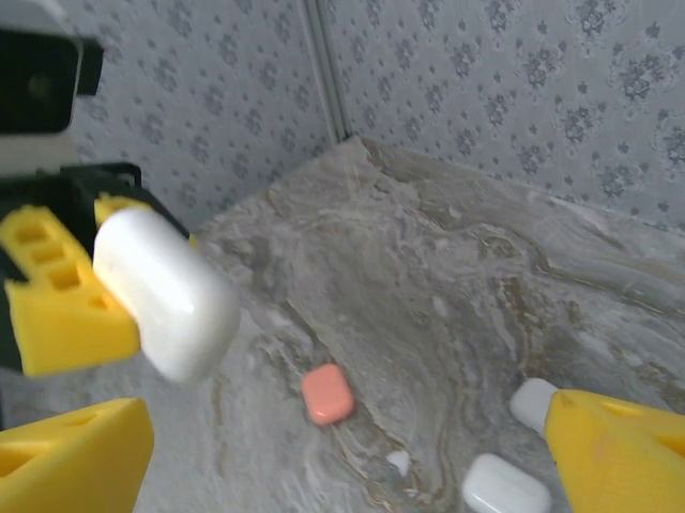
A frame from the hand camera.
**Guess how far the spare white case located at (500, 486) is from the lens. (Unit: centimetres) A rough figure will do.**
31 cm.

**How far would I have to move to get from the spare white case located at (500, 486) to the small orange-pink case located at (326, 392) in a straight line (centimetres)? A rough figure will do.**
17 cm.

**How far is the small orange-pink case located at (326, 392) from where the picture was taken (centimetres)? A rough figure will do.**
40 cm.

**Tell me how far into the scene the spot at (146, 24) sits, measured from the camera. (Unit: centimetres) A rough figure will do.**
62 cm.

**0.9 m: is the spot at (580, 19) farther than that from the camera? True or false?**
False.

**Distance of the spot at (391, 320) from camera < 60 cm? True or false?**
True.

